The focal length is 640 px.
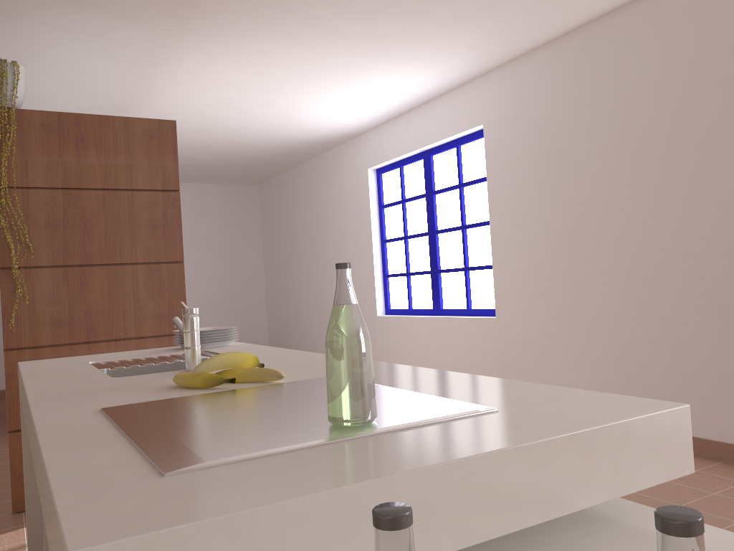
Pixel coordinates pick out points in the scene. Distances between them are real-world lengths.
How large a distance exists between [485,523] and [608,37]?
12.0ft

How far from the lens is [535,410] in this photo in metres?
0.95

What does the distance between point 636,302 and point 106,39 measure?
3377mm

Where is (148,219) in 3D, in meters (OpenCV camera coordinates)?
(-1.20, -0.31, 3.48)

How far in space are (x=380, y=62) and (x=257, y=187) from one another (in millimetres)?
4784

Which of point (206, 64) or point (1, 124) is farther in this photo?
point (206, 64)

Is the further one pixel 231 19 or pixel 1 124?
pixel 231 19

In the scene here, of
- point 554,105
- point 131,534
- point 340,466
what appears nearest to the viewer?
point 131,534

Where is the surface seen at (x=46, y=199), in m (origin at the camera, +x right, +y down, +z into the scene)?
(-1.63, -0.38, 3.23)

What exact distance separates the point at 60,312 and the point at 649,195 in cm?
321

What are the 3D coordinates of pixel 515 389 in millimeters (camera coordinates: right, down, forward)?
(262, 203, 1127)

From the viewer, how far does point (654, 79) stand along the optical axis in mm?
3466

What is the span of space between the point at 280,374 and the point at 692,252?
273cm

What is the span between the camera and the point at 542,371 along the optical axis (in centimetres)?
430

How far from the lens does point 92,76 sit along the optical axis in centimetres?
420

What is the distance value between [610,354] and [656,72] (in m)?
1.62

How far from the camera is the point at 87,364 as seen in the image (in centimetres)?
210

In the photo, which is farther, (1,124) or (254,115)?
(254,115)

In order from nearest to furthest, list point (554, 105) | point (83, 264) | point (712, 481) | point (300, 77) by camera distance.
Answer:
point (712, 481) → point (83, 264) → point (554, 105) → point (300, 77)

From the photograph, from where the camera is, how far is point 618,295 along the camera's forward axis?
373 cm

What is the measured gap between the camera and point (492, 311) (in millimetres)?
4853

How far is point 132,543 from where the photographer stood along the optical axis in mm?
538

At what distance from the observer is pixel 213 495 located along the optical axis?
2.09 ft
